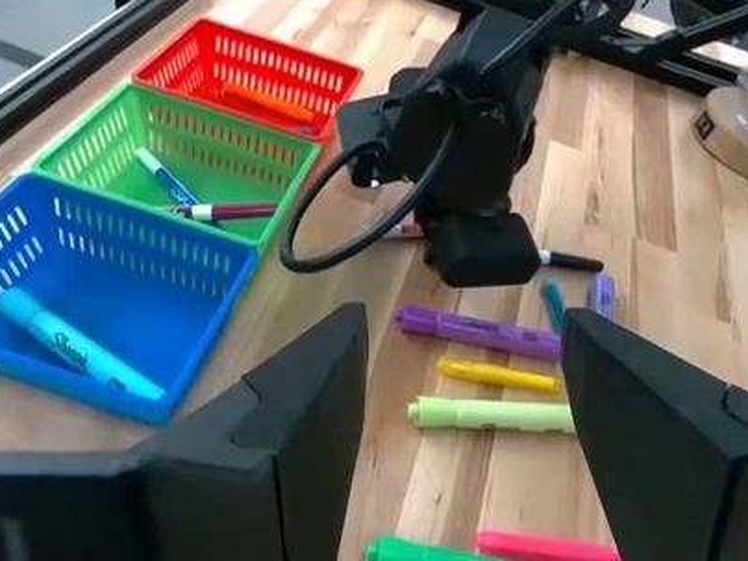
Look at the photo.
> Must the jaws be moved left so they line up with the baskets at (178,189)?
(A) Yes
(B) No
(A) Yes
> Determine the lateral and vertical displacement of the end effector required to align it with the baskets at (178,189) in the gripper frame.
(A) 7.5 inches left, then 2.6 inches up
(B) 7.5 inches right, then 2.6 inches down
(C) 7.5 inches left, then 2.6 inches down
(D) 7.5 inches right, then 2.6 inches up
(C) 7.5 inches left, then 2.6 inches down
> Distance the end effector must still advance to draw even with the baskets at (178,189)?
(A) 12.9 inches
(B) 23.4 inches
(A) 12.9 inches
